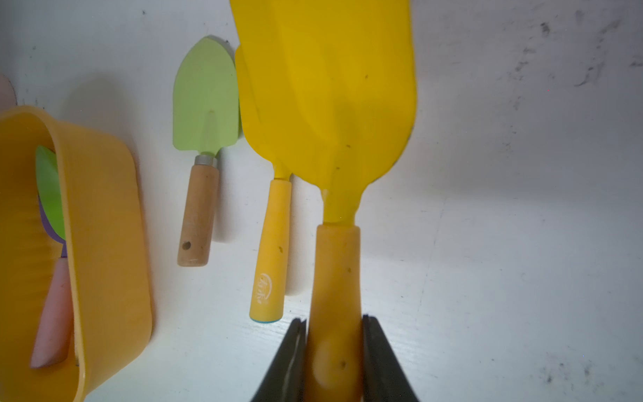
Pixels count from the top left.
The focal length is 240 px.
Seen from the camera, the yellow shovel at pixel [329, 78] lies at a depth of 3.5 in.
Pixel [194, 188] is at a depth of 7.9 in.
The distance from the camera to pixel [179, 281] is 9.6 in.
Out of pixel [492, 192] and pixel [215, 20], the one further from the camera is pixel [215, 20].
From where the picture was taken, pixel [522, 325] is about 6.3 in away.
